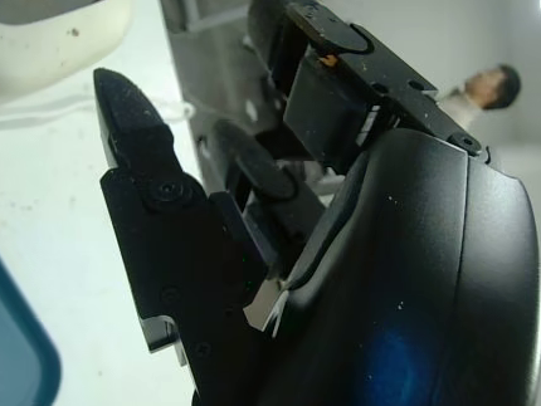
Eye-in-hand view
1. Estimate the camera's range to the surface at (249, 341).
about 0.068 m
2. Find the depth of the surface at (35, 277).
about 0.288 m
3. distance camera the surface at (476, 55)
about 3.174 m
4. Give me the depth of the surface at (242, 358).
about 0.066 m
